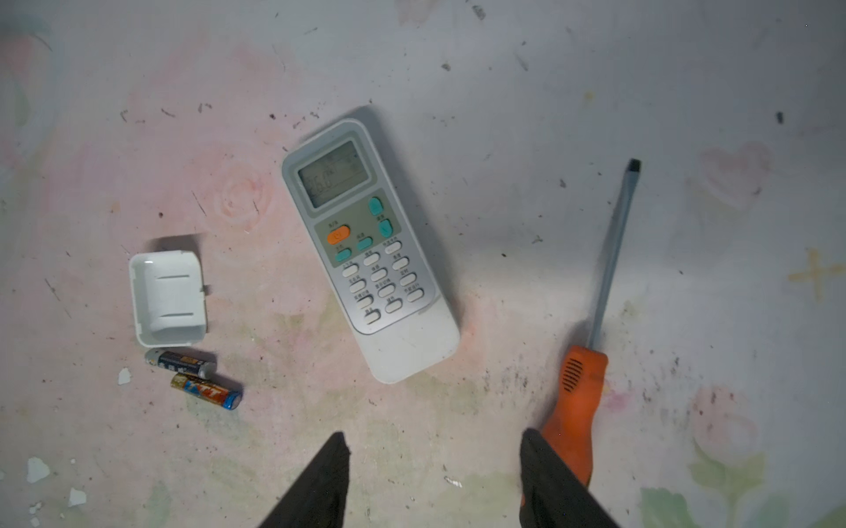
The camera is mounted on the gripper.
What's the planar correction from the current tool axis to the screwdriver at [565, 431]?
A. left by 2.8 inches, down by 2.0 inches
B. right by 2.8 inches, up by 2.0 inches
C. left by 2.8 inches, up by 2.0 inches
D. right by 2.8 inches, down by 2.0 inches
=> D
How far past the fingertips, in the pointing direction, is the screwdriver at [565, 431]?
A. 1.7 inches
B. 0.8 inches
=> A
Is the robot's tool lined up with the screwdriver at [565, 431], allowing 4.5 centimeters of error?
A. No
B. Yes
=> A
